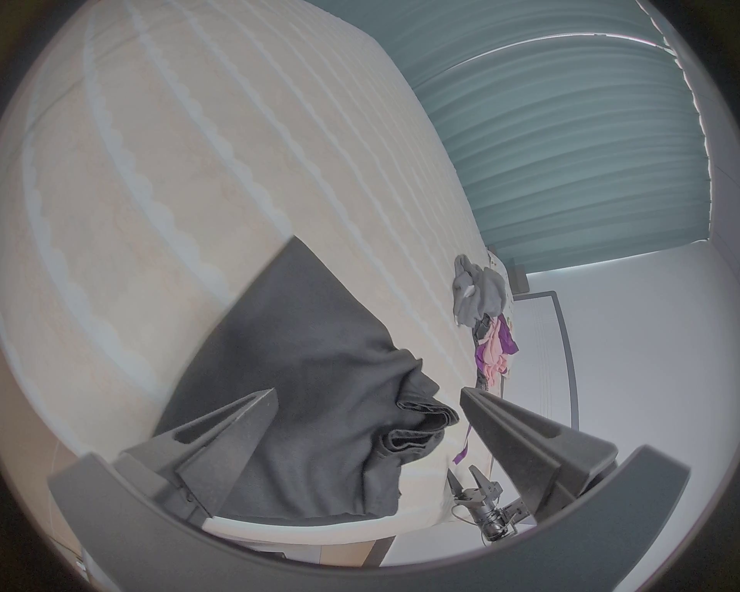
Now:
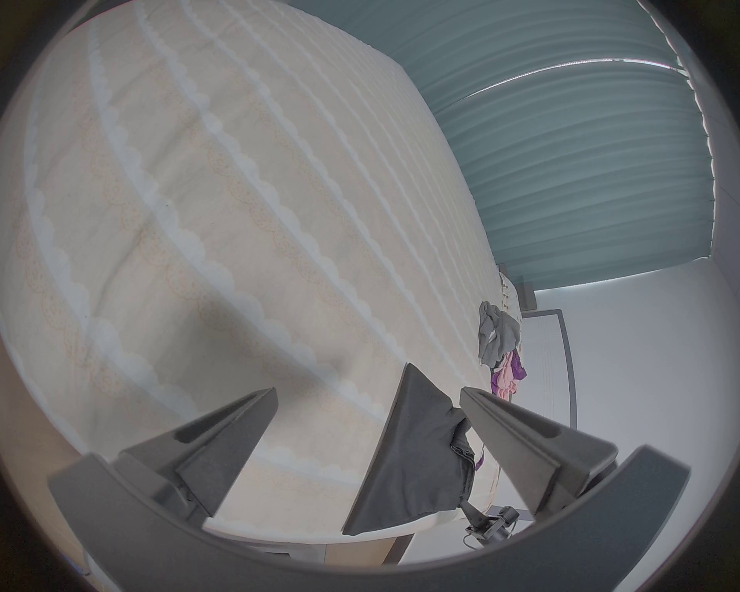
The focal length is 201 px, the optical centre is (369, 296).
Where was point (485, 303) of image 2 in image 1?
[461, 257]
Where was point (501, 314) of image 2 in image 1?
[482, 270]
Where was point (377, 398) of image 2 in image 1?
[211, 259]
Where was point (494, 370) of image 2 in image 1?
[478, 340]
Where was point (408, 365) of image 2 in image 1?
[291, 241]
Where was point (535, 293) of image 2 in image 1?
[527, 276]
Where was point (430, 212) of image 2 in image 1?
[374, 128]
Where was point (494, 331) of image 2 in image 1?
[472, 285]
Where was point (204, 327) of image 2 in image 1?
moved
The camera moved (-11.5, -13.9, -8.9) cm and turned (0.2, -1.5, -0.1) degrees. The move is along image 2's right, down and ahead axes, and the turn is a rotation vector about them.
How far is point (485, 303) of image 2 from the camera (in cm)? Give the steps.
In image 1: (461, 257)
Lens distortion: too large to triangulate
Estimated depth: about 64.2 cm
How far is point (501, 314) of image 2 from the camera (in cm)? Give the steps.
In image 1: (482, 270)
Lens distortion: too large to triangulate
Estimated depth: about 61.9 cm
